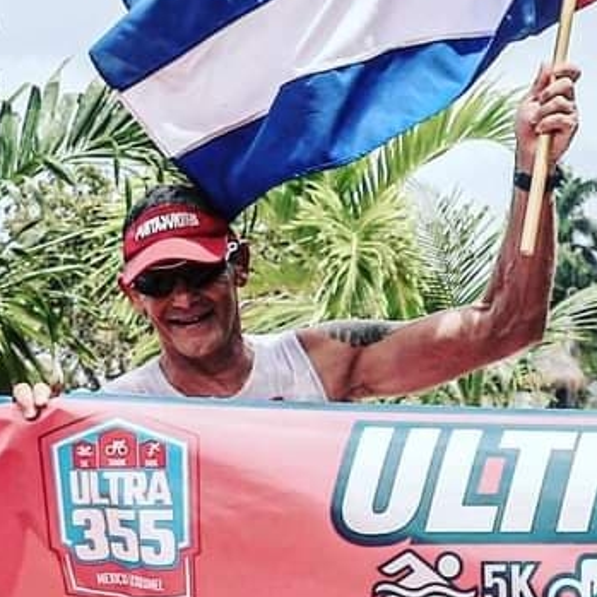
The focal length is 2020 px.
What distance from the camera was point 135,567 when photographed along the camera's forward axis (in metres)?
4.08

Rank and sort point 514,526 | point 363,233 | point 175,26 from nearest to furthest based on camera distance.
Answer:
1. point 514,526
2. point 175,26
3. point 363,233

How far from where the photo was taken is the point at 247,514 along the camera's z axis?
4.07 metres

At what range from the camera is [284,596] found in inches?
157

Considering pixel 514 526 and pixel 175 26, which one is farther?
pixel 175 26

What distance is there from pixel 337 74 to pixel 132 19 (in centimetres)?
49

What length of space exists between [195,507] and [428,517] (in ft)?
1.56

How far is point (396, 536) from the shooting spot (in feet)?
13.1

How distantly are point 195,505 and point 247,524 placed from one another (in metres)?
0.11

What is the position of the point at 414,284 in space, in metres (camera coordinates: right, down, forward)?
(0.65, -0.08, 11.23)

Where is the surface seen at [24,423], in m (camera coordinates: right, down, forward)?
(-0.56, 0.26, 4.15)

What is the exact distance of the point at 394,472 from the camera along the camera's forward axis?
401 centimetres

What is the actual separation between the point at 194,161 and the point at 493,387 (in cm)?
948

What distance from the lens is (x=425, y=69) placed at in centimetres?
480

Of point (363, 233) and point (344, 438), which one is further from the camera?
point (363, 233)

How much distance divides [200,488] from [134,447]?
159mm

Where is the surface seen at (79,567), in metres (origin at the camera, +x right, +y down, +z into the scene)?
(-0.45, 0.55, 4.12)

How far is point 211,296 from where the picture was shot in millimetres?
3996

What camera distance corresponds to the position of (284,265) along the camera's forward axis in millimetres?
10678

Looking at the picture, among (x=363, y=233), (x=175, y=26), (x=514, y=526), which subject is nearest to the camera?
(x=514, y=526)

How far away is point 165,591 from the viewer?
4029 millimetres

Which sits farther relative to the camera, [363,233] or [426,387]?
[363,233]

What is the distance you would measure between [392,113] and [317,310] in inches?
209
